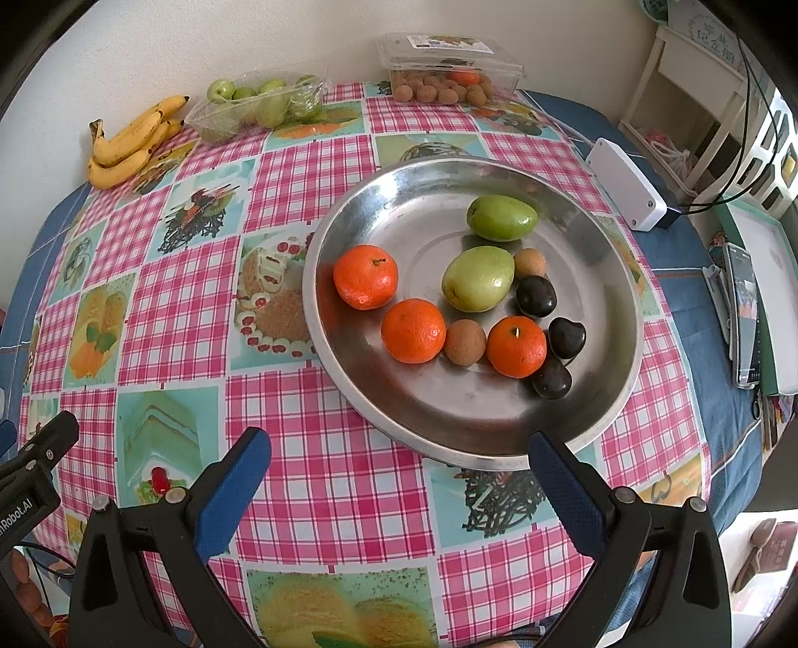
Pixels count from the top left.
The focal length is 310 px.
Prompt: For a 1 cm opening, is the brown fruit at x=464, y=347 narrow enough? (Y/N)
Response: N

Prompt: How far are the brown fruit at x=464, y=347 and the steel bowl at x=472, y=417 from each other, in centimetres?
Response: The distance is about 4.1 cm.

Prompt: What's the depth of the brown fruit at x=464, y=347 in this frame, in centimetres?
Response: Somewhere near 16.7 cm.

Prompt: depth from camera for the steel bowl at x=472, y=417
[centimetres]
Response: 17.0 cm, roughly.

